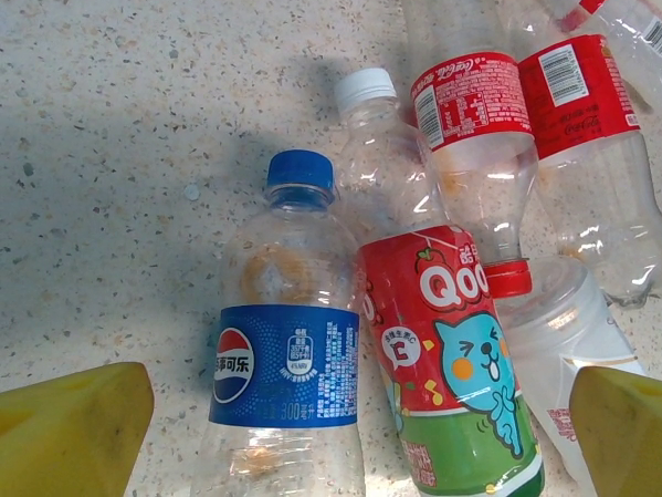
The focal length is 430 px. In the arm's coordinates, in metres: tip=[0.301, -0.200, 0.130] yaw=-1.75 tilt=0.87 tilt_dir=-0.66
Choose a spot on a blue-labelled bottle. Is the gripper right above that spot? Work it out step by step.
Blue-labelled bottle: at (290, 353)
Spot straight below the gripper: (274, 375)
Error right in the picture ≈ 0.005 m
Error up in the picture ≈ 0.007 m
Picture right, in the arm's axes = (cos(yaw), sin(yaw)) = (cos(-1.75), sin(-1.75)) = (-0.178, -0.984)
Picture up, in the arm's axes = (-sin(yaw), cos(yaw)) = (0.984, -0.178)
Move = error right * picture right + error up * picture up = 0.005 * (-0.178, -0.984) + 0.007 * (0.984, -0.178) = (0.006, -0.006) m
New position = tip + move = (0.301, -0.200) + (0.006, -0.006) = (0.307, -0.206) m
Distance to move = sqrt(0.006^2 + (-0.006)^2) = 0.008 m
Lined up (within 0.02 m)? 0.008 < 0.02, so yes
